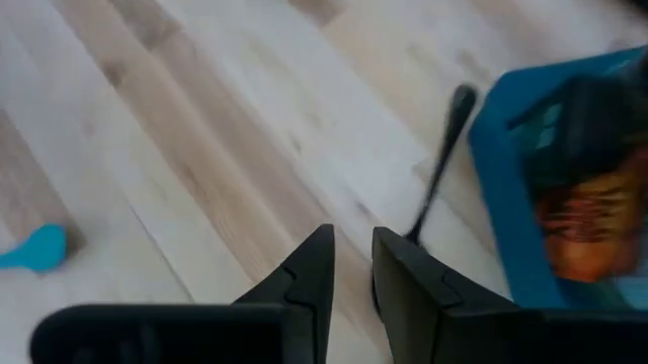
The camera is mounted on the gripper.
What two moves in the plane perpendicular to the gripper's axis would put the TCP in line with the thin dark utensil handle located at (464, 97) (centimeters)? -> Right: 10.7cm; up: 2.7cm
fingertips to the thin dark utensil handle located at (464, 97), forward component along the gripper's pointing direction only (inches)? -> 7.4in
